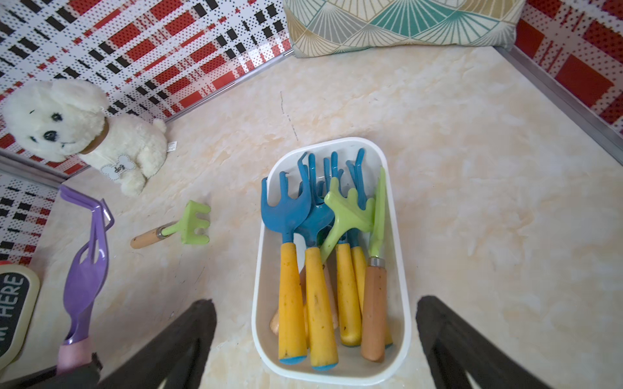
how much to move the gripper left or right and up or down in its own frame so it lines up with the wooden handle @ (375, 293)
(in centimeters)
To line the gripper up with the wooden handle @ (375, 293) in its own frame, it should move 6.1 cm right and 9.9 cm down.

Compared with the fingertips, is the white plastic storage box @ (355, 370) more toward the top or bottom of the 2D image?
The white plastic storage box @ (355, 370) is nearer the bottom of the 2D image than the fingertips.

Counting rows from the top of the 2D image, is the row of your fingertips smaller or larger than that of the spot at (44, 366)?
The row number is smaller for the fingertips.

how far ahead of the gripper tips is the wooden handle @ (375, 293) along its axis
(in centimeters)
Still 9.4 cm.

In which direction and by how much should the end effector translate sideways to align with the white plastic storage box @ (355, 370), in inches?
For the white plastic storage box @ (355, 370): 1.5 in right.

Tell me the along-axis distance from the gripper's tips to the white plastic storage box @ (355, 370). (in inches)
Looks like 1.8 in.

